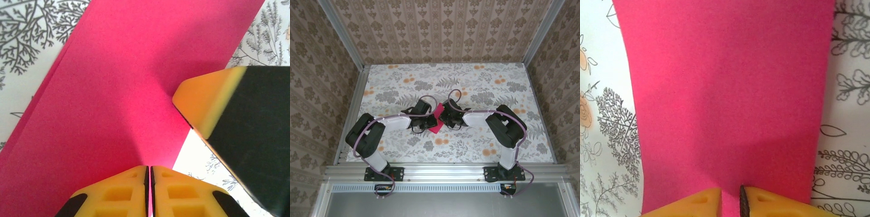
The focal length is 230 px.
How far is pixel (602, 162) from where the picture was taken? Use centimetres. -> Around 17.7 cm.
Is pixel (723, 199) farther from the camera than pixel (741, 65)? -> yep
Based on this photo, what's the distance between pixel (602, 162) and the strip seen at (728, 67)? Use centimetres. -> I get 14.7 cm.
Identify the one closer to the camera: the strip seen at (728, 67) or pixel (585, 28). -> It looks like the strip seen at (728, 67) is nearer.
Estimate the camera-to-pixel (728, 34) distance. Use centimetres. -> 7.5 cm from the camera.
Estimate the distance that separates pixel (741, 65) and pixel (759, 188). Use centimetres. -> Just about 4.6 cm.
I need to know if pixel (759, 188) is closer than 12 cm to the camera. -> yep
